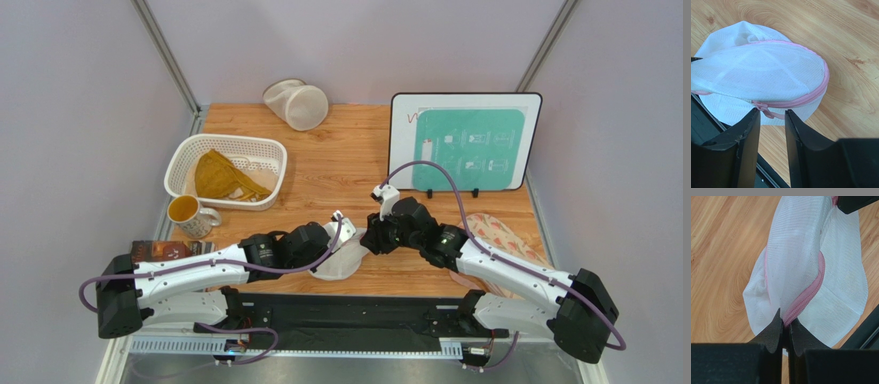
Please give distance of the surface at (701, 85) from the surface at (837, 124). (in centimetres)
18.4

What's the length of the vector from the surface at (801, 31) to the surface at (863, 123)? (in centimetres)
15.6

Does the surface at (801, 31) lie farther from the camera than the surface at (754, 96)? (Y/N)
Y

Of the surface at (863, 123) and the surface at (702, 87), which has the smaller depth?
surface at (702, 87)

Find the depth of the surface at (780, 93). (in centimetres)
14.4

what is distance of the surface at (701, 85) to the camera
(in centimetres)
13.1

